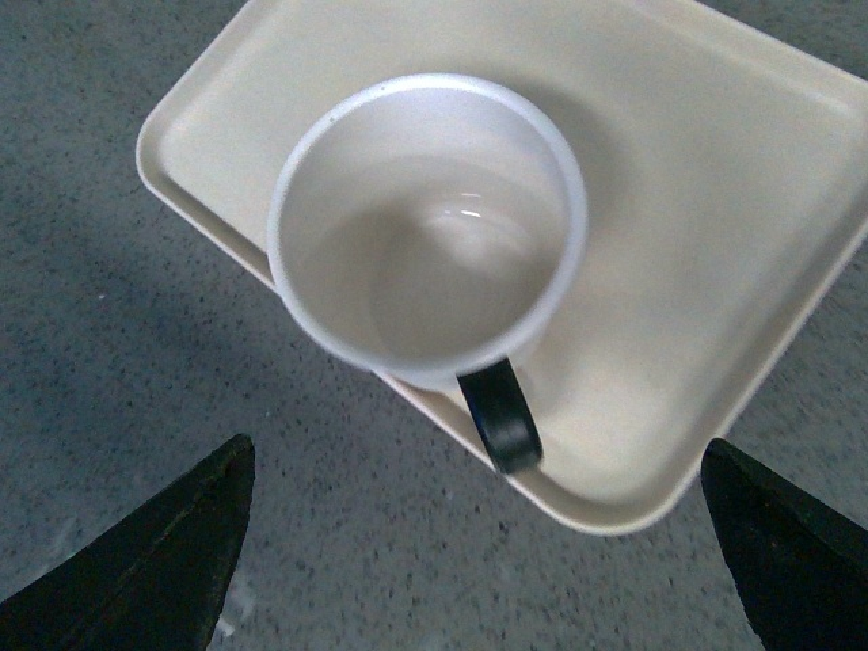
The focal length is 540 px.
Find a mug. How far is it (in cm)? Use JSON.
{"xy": [429, 213], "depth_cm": 24.0}
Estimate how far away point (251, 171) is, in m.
0.26
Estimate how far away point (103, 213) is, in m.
0.27
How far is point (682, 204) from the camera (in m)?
0.23
